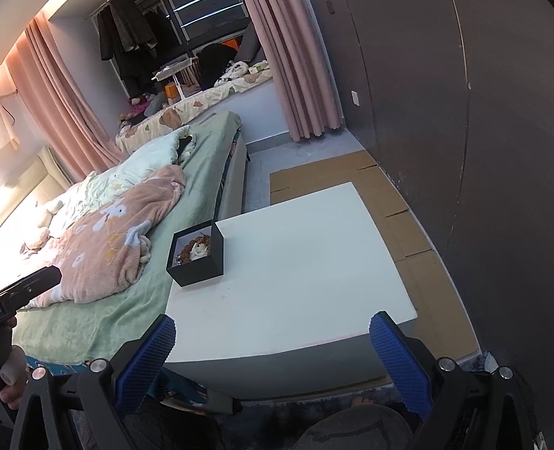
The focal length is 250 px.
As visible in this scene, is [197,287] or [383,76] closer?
[197,287]

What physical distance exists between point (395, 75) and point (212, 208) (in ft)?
2.900

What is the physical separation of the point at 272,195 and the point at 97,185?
43.30 inches

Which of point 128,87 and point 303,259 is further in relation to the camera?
point 128,87

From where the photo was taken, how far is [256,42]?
162.8cm

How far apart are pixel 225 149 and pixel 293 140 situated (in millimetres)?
751

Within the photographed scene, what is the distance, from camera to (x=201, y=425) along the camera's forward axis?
1.674 ft

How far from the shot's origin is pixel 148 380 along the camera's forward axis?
73 millimetres

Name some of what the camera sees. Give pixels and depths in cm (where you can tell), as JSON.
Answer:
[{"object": "dark wall panels", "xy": [491, 129]}, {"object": "pink floral blanket", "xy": [112, 245], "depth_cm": 58.1}]

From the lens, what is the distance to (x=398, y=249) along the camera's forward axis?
904 mm

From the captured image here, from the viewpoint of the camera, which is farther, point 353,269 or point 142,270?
point 142,270

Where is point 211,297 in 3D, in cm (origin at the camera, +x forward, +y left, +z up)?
(44.6, 12.6, -13.8)

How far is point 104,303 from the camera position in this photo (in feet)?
1.726

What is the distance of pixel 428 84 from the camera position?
559 millimetres

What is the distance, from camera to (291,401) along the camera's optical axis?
0.605 meters

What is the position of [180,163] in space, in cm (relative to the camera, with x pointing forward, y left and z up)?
(109.9, 46.2, 30.3)

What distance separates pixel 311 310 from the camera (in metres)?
0.362

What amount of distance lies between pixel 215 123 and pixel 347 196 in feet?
4.191
